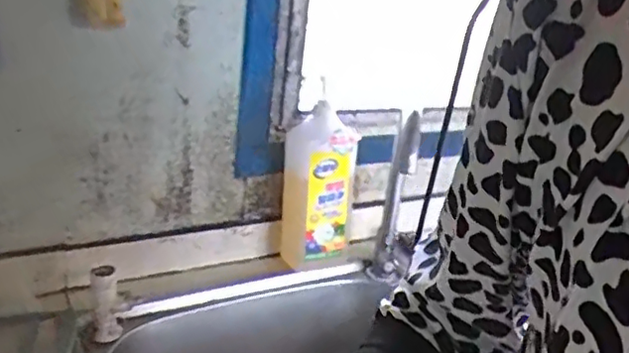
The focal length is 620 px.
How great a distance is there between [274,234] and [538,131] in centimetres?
80.6

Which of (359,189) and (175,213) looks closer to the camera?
(175,213)

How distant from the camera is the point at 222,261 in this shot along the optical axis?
1007mm

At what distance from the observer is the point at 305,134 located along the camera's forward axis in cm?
95.4

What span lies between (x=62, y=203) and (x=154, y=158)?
0.450ft

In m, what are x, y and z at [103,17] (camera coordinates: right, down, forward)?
(-0.259, -0.196, 0.758)

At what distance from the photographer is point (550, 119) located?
0.804 ft

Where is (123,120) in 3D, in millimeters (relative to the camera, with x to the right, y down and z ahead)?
(-266, -78, 859)

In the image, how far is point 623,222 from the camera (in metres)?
0.194

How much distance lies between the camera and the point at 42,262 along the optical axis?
87.7 cm

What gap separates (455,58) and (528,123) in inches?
32.04

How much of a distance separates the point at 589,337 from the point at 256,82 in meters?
0.754

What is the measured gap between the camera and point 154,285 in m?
0.948

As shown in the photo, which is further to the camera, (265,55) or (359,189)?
(359,189)

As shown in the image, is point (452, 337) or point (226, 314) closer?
point (452, 337)

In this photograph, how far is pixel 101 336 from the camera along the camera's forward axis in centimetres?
81.2

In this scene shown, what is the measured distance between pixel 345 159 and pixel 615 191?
73.1 centimetres

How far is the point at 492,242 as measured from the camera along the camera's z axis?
31.9 cm

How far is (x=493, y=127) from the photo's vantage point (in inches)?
11.04

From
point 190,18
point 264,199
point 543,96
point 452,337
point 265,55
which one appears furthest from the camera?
point 264,199

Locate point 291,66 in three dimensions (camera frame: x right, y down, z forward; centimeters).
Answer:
(-3.5, -16.3, 91.8)

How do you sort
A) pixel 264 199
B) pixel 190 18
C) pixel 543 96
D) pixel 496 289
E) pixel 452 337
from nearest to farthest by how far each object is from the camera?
pixel 543 96 → pixel 496 289 → pixel 452 337 → pixel 190 18 → pixel 264 199
